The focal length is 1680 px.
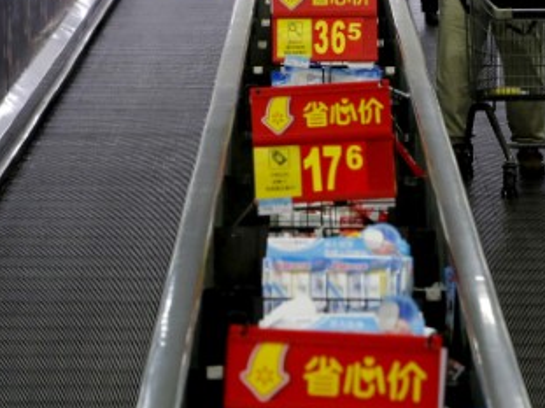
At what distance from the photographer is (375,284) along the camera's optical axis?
3.67 metres

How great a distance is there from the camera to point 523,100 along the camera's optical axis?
7.13 meters

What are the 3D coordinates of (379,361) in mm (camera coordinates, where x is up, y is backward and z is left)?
(-254, -2714, -172)

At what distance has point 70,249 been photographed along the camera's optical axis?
6.38 m

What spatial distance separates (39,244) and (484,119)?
9.52 ft

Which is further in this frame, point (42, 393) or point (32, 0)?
point (32, 0)

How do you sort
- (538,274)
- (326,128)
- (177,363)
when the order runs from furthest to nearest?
(538,274) > (326,128) > (177,363)

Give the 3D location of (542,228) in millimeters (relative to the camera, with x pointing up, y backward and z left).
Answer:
(-96, -6485, -1045)

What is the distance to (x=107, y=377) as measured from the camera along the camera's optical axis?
5158 mm

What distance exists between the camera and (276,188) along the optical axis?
468cm

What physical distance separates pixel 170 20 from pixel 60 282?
5.56 m

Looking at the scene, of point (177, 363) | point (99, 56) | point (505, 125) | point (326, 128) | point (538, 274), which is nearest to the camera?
point (177, 363)

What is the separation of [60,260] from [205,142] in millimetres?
1240

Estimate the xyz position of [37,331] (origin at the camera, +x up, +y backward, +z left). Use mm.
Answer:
(-413, -5529, 759)

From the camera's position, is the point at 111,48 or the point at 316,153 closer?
the point at 316,153

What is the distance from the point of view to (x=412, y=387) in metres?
2.72

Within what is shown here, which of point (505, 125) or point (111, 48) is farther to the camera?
point (111, 48)

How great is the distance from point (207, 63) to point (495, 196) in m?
3.16

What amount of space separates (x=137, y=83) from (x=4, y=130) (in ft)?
5.47

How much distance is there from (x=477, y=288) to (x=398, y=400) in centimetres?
105

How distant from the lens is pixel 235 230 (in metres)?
4.55

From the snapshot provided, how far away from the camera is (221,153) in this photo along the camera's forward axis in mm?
5156

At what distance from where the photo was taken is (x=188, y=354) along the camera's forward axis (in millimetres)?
3421
